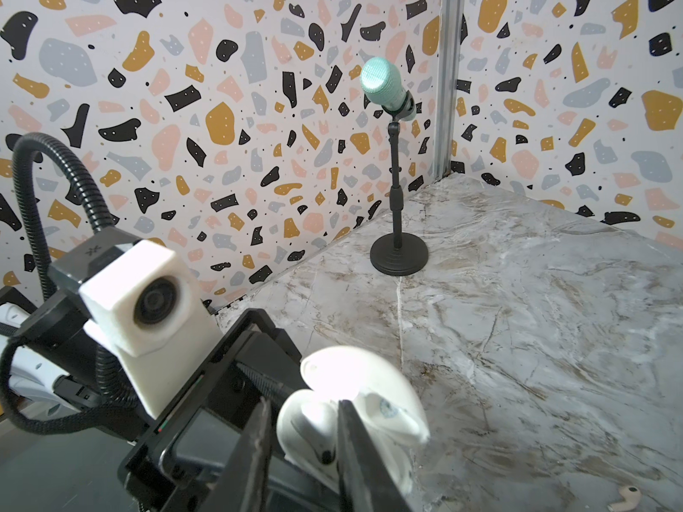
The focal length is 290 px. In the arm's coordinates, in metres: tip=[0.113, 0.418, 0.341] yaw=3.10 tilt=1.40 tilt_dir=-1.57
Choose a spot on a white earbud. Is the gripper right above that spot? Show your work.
White earbud: pixel (631, 495)
Spot straight below the gripper: (308, 430)
Gap right in the image ≈ 0.255 m
Gap up in the image ≈ 0.046 m (measured parallel to the ground, though from here the point appears below the landing spot)
Image right, in the arm's axes = (cos(yaw), sin(yaw)) = (cos(3.10), sin(3.10)) = (-0.999, 0.042)
Image up, in the arm's axes = (-sin(yaw), cos(yaw)) = (-0.042, -0.999)
Move = gap right · image right + gap up · image up = 0.255 · (-0.999, 0.042) + 0.046 · (-0.042, -0.999) = (-0.257, -0.035) m
Goal = tip + move = (0.113, 0.418) + (-0.257, -0.035) = (-0.144, 0.383) m
Distance to move = √((-0.257)² + (-0.035)²) = 0.259 m
Lined up (within 0.02 m)? 0.259 ≥ 0.02, so no
